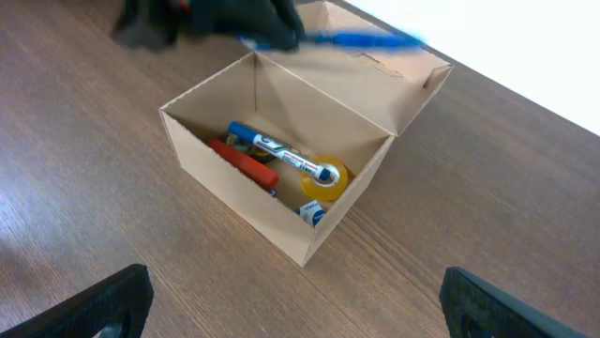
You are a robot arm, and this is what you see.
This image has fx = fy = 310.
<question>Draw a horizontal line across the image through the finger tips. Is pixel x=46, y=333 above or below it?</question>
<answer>Below</answer>
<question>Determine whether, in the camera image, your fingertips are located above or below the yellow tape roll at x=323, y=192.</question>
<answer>Below</answer>
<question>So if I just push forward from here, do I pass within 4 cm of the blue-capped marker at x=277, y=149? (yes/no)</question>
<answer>No</answer>
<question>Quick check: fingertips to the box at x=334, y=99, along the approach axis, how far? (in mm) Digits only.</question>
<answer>252</answer>
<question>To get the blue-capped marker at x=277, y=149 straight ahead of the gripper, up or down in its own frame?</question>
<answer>down</answer>
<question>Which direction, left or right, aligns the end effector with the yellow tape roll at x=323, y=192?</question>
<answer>right</answer>
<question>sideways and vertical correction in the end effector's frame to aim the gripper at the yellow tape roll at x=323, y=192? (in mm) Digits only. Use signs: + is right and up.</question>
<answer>[30, -103]</answer>
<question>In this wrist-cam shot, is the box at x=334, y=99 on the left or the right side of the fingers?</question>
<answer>right</answer>
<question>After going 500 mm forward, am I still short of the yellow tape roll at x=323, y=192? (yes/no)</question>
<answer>No</answer>
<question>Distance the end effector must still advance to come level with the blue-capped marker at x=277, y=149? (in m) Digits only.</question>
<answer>0.265</answer>
